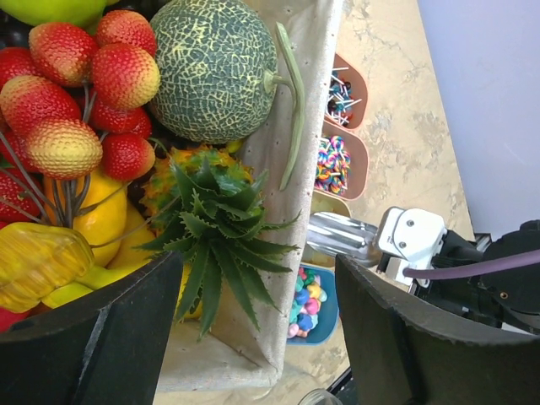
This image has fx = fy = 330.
If someone looked at this image through the back of the sheet, on which side of the melon at pixel (216, 55) would they see the shiny metal scoop at pixel (334, 234), right or left?
A) left
B) right
Answer: A
To bring the camera into contact with one of the melon at pixel (216, 55) or the shiny metal scoop at pixel (334, 234), which needs less travel?
A) the melon
B) the shiny metal scoop
Answer: A
In image coordinates where x increases rightward, what sign, negative or positive, does the horizontal displacement from the shiny metal scoop at pixel (334, 234) to the melon at pixel (216, 55) have?
A) negative
B) positive
Answer: A
